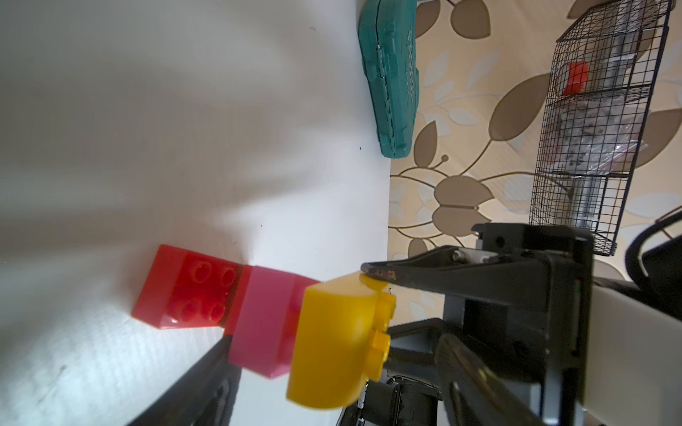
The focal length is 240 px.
Q: Answer this for the image: the spot at column 465, row 133 closer to the camera than the spot at column 398, row 16? Yes or no?
A: No
Q: Depth reading at the spot at column 545, row 138? Measure in cm. No need to be exact. Leave out the unit.
A: 47
Q: The spot at column 398, row 16 and the spot at column 474, row 292: distance? Measure in cm. No need to be exact. Leave out the unit.
A: 33
Q: Who's closer to the camera, the spot at column 59, row 350 or the spot at column 540, row 207?
A: spot at column 59, row 350
Q: Estimate the camera's range to the spot at column 562, row 400. Measure in cm. No need to be exact. Leave out the unit.
A: 11
